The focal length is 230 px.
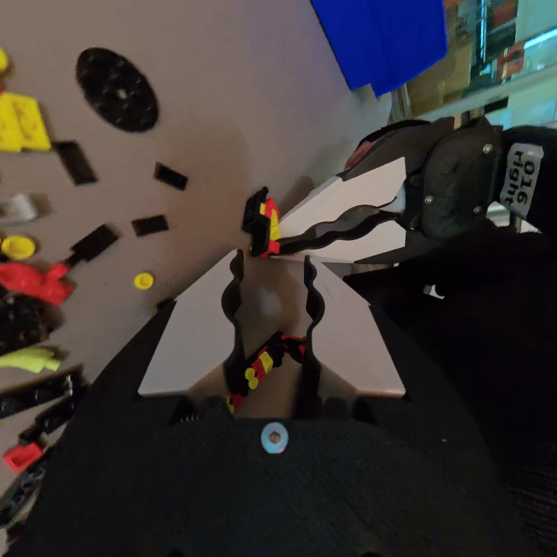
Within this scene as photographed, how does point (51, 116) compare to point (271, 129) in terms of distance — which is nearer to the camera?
point (51, 116)

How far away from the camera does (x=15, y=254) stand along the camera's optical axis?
0.083 m

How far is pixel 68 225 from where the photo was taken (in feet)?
0.313

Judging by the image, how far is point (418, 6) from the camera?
209 millimetres

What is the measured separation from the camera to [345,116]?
0.947 feet

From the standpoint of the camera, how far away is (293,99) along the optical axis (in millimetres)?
209

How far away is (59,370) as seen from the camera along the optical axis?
9.4 centimetres

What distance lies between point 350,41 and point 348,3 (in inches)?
1.22

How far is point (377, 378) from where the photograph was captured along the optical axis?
66 millimetres

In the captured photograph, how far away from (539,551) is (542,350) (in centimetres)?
13.3

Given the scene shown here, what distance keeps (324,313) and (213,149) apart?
0.411ft

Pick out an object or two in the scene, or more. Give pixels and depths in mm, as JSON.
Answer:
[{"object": "held sub-assembly", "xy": [262, 226], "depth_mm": 158}]

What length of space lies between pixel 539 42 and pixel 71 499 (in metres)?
6.332

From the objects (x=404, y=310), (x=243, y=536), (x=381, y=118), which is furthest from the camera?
(x=381, y=118)

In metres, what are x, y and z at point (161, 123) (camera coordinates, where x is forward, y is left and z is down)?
(0.123, 0.061, -0.081)

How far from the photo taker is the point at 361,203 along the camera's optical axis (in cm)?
15.5

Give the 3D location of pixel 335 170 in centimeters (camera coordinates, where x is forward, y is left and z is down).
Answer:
(27.3, -6.6, -12.7)

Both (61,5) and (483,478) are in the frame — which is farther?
(61,5)
